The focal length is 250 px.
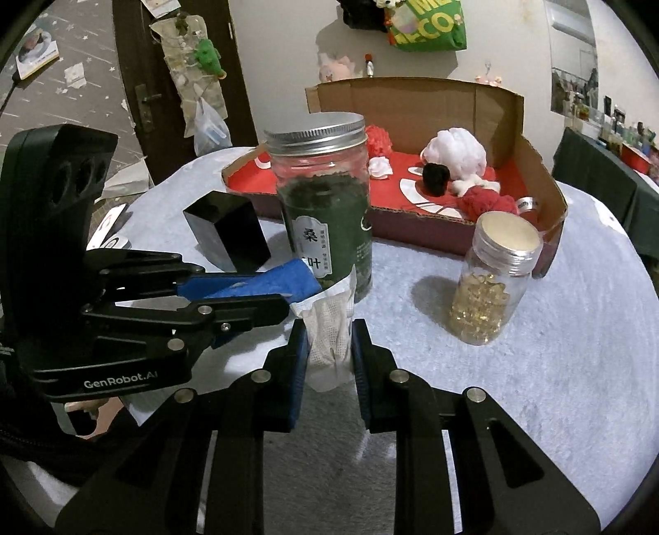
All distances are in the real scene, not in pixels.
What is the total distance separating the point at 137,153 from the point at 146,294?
1.161m

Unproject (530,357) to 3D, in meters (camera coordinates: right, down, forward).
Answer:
(0.137, 0.064, 0.123)

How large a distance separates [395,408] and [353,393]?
0.074 meters

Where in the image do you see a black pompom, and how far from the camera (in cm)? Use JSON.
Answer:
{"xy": [435, 176], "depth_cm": 26.9}

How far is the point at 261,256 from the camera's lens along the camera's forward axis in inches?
9.11

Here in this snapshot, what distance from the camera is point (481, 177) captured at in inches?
12.35

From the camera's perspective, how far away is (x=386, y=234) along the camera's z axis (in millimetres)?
227

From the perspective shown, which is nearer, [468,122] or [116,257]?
[116,257]

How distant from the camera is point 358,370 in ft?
0.301

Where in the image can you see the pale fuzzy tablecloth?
(555, 370)

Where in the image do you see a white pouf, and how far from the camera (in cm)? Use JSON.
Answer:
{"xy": [455, 154], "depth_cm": 28.3}

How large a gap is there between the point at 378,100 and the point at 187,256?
38.1 centimetres

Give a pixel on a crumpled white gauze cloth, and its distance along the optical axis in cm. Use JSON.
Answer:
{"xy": [329, 350], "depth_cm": 10.9}

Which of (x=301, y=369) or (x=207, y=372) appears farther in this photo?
(x=207, y=372)

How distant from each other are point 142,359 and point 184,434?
0.035m

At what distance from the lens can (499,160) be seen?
323mm

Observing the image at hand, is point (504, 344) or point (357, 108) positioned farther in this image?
point (357, 108)

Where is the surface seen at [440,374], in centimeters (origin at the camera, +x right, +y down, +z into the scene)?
(6.8, 6.8, 13.3)

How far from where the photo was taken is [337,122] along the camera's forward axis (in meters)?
0.112

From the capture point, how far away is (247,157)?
311 mm

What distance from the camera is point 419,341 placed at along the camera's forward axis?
154 millimetres
